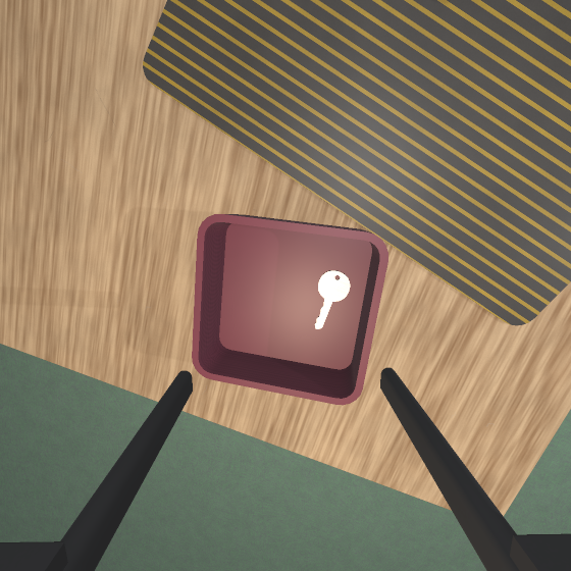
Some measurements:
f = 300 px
Measured from the camera, the spot at column 338, row 497 is 1296 mm away.
The key at column 331, row 293 has a depth from the camera of 246 mm.
The additional distance from the camera to the spot at column 40, row 520, beyond the spot at column 369, row 470, is 1356 mm.
In this image, the depth of the tray at column 283, row 304 is roughly 258 mm.
The key at column 331, row 293 and the tray at column 283, row 304 sit about 42 mm from each other.
Of the two, the spot at column 99, row 406 and the spot at column 543, row 311, the farther is the spot at column 99, row 406.
